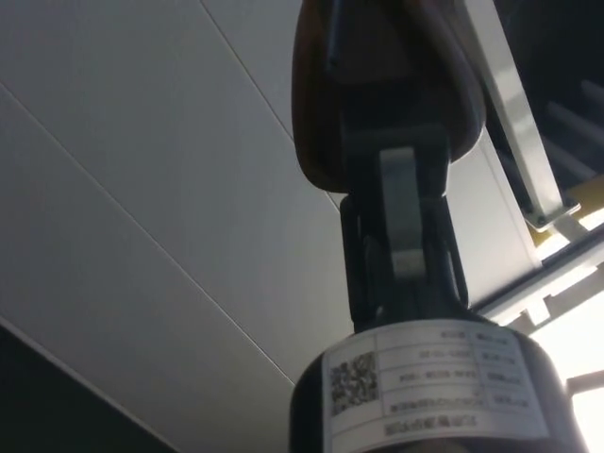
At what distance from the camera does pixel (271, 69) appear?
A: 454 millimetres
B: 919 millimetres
B
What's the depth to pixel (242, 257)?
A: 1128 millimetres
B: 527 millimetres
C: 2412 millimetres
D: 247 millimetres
A
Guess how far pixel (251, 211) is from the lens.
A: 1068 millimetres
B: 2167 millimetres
A
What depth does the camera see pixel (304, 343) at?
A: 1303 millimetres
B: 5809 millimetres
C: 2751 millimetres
A
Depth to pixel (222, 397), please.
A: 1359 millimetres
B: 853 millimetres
A
